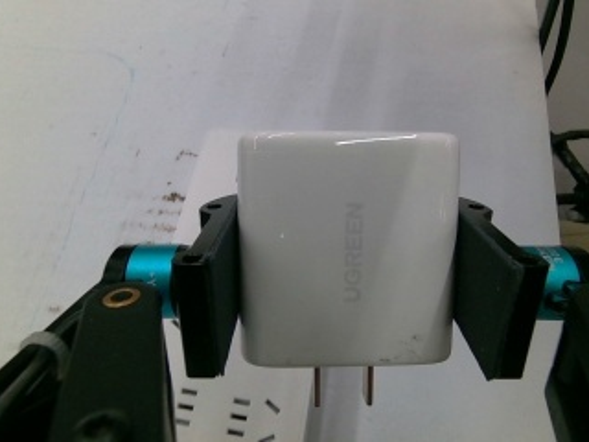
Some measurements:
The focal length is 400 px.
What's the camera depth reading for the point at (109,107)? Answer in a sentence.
I'd estimate 0.296 meters.
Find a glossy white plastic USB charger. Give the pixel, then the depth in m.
(346,249), 0.090 meters
